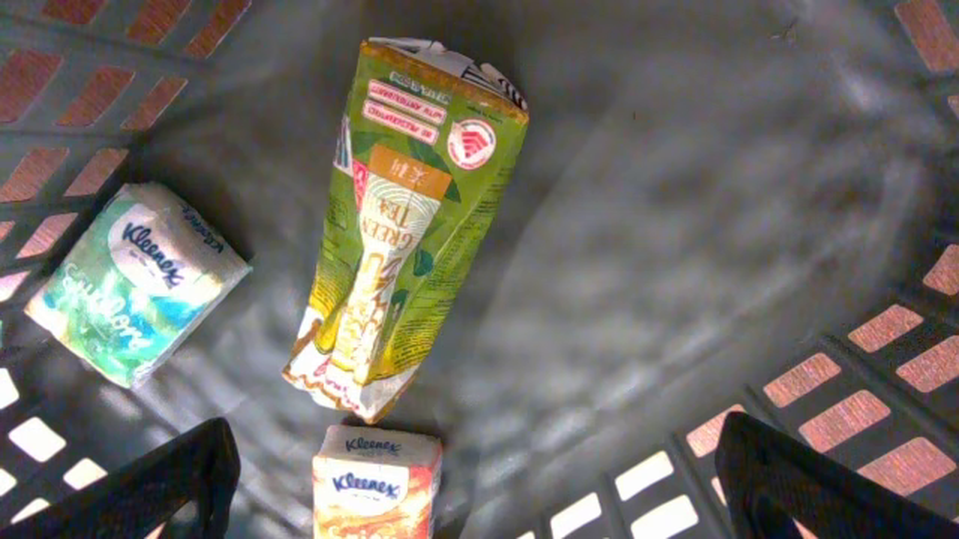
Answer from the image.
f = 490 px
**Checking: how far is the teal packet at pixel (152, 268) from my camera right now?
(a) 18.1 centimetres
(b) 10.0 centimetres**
a

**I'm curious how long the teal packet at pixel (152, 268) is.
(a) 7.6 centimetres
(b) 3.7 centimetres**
a

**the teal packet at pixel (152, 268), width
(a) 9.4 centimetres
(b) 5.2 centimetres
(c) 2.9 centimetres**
b

